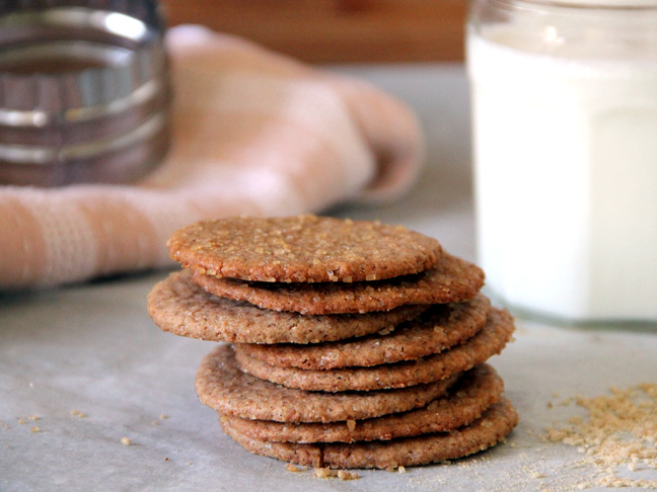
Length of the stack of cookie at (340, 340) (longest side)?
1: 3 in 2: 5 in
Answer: 1
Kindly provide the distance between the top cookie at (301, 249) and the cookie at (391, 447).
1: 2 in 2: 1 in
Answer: 1
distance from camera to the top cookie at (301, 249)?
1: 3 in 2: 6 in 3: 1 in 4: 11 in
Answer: 4
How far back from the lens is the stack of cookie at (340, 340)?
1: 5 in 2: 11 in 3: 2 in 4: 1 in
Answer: 2
